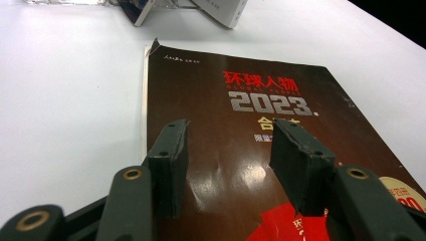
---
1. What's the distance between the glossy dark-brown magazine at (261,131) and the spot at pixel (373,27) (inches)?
18.3 inches
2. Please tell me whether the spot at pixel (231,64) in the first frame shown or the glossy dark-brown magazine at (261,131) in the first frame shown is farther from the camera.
the spot at pixel (231,64) in the first frame shown
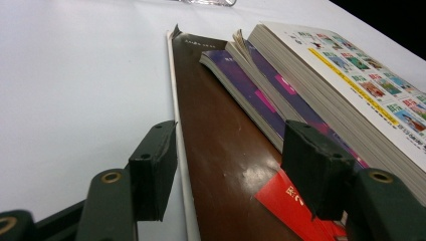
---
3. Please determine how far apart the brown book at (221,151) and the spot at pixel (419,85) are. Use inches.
15.3 inches
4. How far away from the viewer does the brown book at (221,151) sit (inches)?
5.6 inches
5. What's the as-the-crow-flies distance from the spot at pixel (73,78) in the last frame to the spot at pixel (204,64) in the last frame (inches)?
4.2 inches
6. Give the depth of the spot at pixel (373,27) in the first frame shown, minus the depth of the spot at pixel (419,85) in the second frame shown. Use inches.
4.4 inches
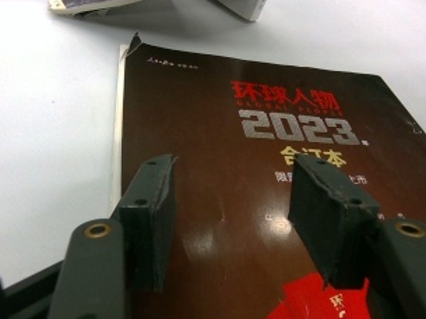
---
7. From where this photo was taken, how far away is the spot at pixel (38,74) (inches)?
6.7 inches
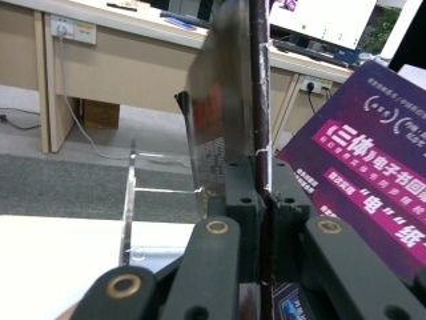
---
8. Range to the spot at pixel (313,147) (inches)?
10.1 inches
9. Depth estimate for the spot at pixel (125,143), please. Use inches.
70.6 inches
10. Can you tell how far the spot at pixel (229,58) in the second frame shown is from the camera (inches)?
8.1 inches
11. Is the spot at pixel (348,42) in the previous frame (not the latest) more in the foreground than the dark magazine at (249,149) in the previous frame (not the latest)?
nope
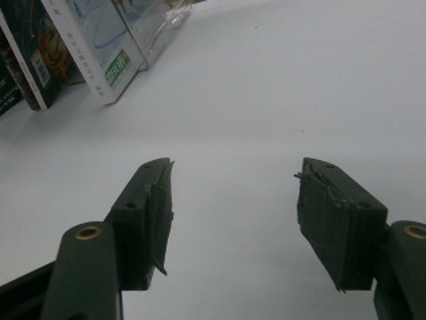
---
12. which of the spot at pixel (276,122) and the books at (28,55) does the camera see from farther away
the books at (28,55)
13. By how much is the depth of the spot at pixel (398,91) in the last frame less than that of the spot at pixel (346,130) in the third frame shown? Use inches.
1.2 inches
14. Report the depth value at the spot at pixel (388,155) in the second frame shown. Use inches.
5.5 inches
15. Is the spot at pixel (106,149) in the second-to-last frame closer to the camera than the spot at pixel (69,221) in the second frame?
nope
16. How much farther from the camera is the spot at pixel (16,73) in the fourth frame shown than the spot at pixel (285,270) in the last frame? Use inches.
46.9 inches
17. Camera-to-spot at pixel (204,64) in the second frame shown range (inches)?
8.0 inches
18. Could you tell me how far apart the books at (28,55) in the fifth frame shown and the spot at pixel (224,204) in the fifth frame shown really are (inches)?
10.5 inches
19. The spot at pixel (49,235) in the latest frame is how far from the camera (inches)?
7.5 inches
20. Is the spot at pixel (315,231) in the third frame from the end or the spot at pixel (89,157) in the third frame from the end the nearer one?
the spot at pixel (315,231) in the third frame from the end
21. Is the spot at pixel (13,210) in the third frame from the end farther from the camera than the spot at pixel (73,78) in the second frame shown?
nope
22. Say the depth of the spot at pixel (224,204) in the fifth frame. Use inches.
6.2 inches
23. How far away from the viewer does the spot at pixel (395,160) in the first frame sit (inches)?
7.4 inches
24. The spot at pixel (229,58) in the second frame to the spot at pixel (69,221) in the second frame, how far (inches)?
7.0 inches
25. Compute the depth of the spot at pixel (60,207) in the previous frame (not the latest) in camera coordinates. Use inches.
49.2 inches
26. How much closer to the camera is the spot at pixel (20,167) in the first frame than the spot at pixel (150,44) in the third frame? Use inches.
3.9 inches
